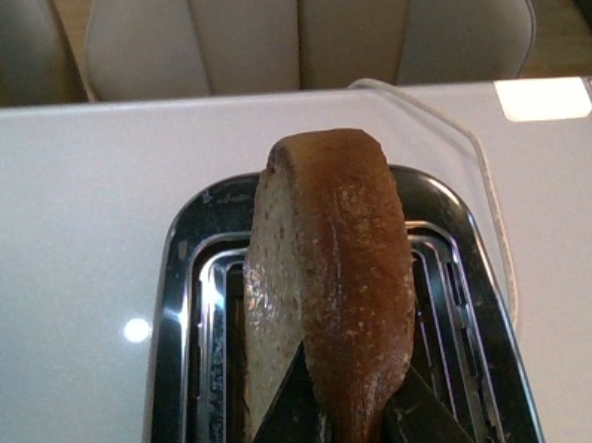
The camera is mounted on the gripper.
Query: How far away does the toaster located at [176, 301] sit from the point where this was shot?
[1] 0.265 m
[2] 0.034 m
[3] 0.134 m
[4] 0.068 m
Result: 1
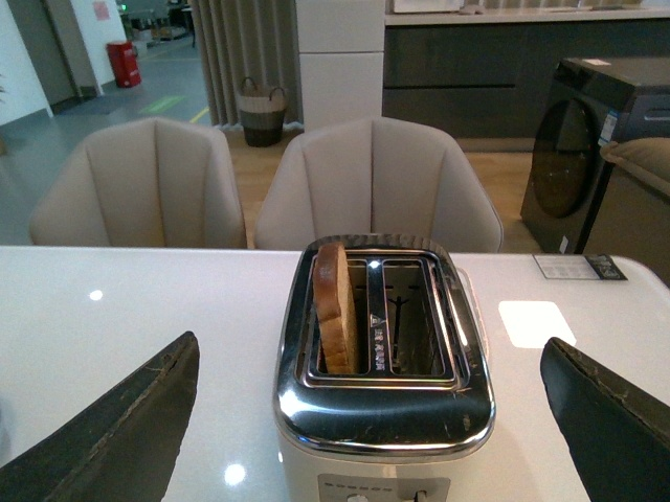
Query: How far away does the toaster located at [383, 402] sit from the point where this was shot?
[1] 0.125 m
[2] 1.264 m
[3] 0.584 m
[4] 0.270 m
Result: 4
